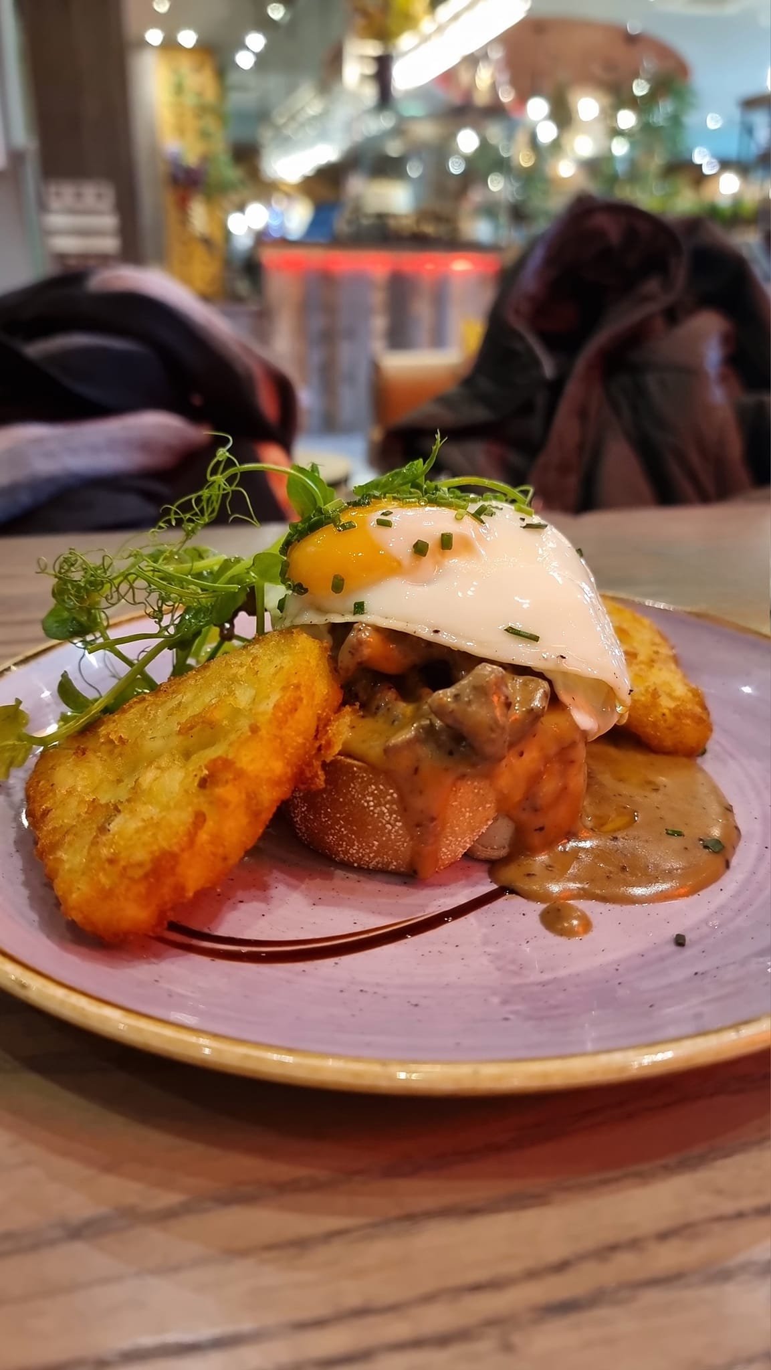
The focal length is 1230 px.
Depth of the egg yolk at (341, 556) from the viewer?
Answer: 35.1 centimeters
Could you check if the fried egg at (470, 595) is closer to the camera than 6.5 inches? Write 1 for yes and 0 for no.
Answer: 0
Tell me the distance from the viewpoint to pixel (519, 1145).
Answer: 25.4 centimeters
